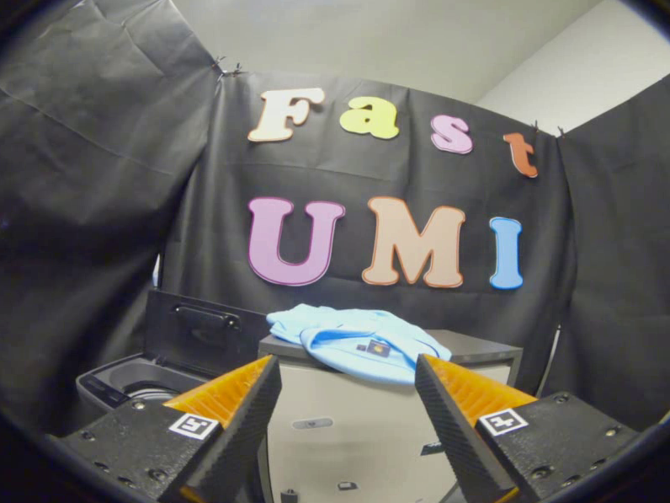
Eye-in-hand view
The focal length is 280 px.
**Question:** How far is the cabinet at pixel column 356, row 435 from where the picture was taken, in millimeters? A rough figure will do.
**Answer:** 329 mm

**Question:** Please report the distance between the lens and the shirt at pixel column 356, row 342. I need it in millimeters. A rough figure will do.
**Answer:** 352 mm

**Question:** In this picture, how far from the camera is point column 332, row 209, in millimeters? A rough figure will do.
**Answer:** 889 mm

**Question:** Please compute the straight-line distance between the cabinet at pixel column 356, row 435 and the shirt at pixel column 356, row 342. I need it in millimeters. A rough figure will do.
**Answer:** 181 mm

